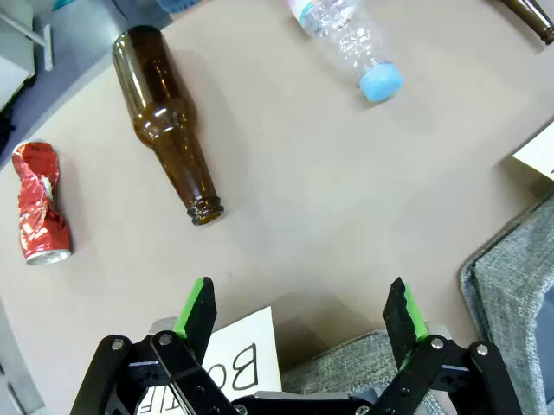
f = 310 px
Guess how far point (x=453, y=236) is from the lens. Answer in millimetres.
223 millimetres.
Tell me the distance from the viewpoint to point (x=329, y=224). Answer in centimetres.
23.9 centimetres.
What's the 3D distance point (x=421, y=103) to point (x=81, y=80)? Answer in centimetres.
172.8 centimetres.
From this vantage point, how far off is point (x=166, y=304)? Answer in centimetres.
25.5 centimetres.
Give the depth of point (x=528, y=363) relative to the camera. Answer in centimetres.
12.0 centimetres.
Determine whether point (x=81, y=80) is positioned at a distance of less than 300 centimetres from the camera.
Yes.
